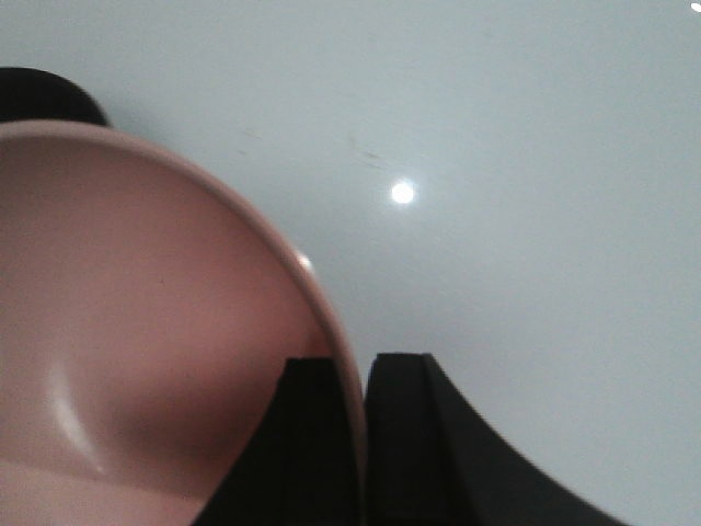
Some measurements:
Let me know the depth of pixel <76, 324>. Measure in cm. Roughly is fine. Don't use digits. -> Fifteen centimetres.
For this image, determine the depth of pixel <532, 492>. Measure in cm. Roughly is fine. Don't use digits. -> Seven centimetres.
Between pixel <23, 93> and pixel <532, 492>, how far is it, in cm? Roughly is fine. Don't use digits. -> Thirty-four centimetres.
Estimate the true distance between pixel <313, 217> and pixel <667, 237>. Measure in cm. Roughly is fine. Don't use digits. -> Twenty-two centimetres.
